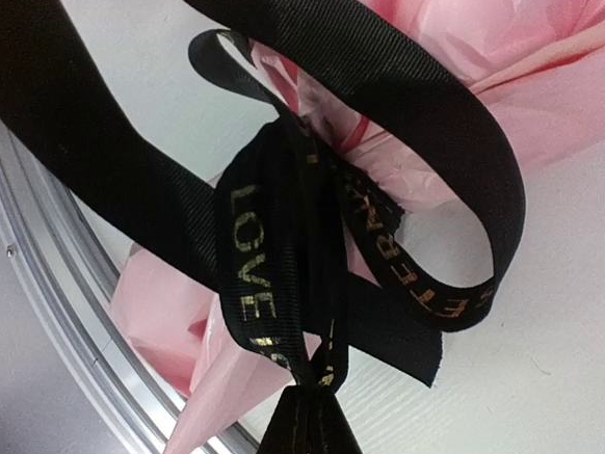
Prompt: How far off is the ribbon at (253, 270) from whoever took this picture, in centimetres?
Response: Roughly 8.3 cm from the viewpoint.

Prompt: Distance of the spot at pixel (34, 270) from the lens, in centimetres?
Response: The spot at pixel (34, 270) sits about 22.4 cm away.

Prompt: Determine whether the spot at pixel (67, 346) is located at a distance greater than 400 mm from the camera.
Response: No.

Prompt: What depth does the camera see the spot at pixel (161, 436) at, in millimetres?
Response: I'd say 194 mm.

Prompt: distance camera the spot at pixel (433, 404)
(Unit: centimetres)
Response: The depth is 15.1 cm.

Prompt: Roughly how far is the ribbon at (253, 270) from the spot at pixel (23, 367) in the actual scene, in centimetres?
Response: Approximately 33.1 cm.

